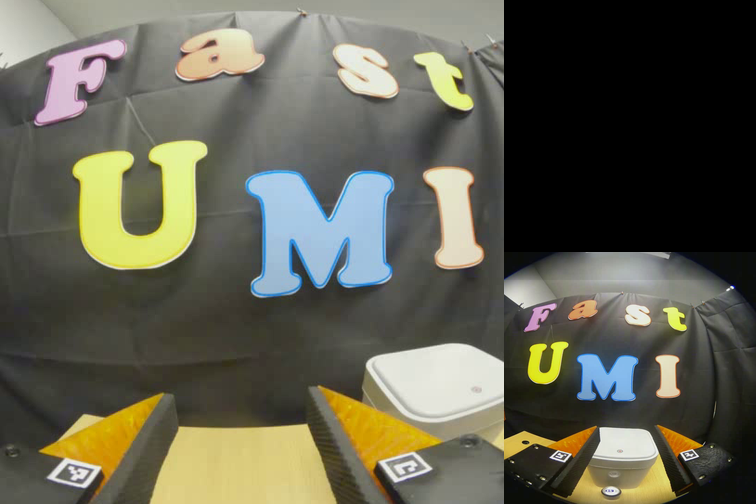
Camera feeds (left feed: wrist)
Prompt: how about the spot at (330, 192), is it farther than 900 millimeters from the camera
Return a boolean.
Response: false

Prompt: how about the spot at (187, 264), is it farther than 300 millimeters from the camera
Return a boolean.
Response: true

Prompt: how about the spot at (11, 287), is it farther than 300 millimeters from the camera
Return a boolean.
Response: true

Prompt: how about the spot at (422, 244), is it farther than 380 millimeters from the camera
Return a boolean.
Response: true

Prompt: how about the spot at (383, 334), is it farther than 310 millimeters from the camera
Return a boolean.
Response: true

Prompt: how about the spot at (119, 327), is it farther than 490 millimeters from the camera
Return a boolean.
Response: true

